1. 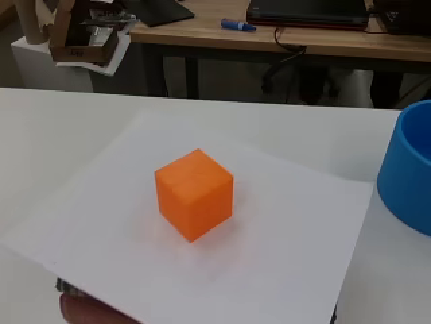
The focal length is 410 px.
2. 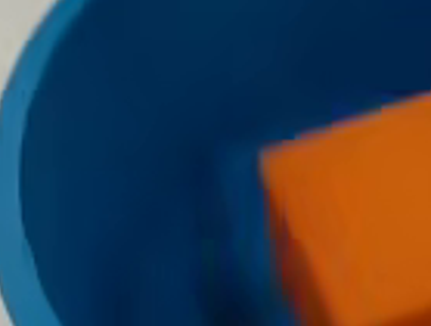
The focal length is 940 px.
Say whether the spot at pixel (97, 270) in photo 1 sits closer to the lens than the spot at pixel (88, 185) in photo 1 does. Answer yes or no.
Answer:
Yes
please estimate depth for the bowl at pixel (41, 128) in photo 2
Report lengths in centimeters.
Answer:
Around 19.4 cm
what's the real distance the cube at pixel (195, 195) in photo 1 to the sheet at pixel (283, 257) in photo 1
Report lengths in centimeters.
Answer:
Around 9.4 cm
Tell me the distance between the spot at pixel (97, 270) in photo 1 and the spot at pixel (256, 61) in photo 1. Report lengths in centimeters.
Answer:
Around 101.0 cm
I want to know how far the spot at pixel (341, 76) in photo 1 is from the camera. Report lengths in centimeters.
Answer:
Around 250.1 cm
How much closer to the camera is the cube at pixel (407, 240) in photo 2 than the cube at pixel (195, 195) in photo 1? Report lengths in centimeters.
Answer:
13.7 cm
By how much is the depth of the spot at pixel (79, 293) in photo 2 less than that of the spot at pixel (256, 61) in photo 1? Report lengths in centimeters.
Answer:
103.6 cm
